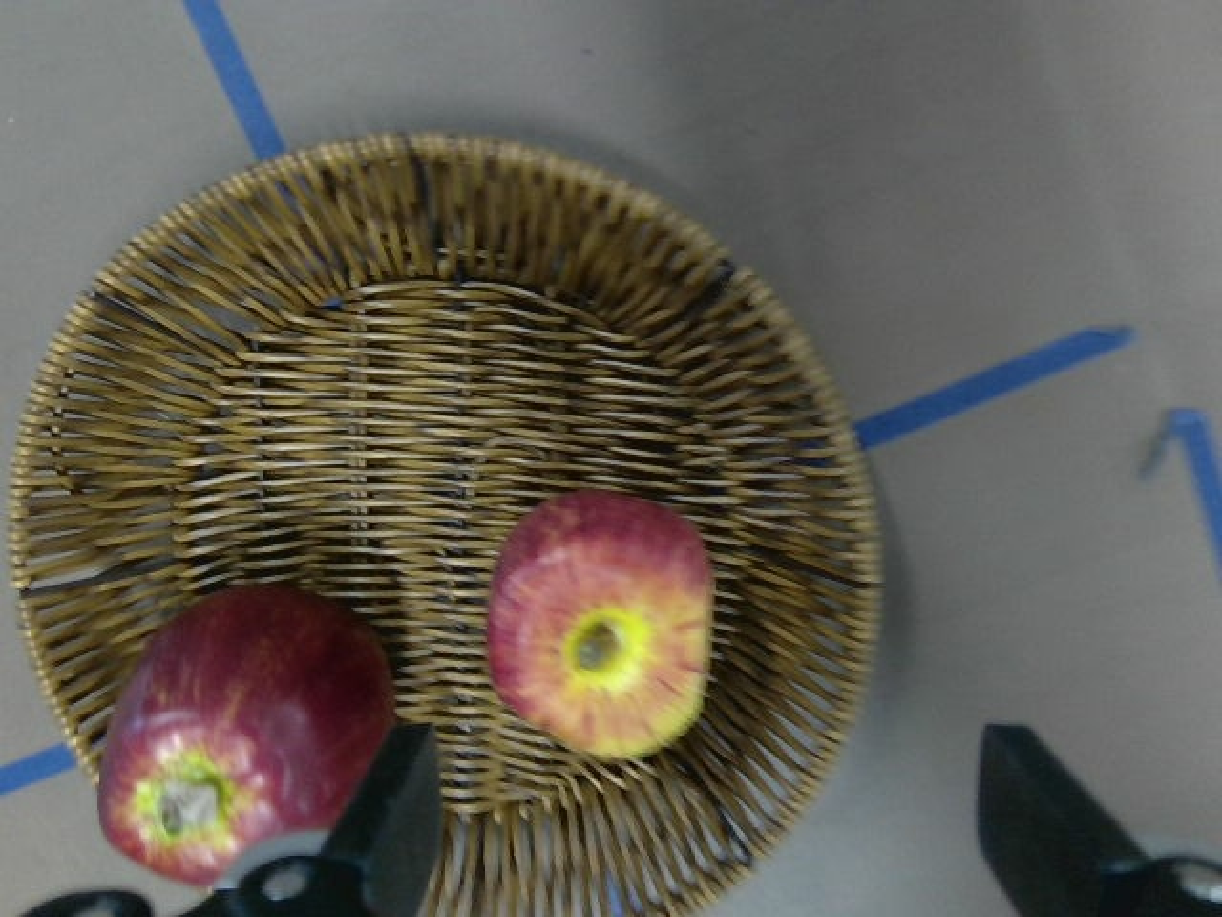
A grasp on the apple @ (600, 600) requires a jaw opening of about 6 cm.
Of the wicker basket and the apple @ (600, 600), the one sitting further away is the wicker basket.
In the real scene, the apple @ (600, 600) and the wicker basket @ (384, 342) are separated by 11 cm, point to point.
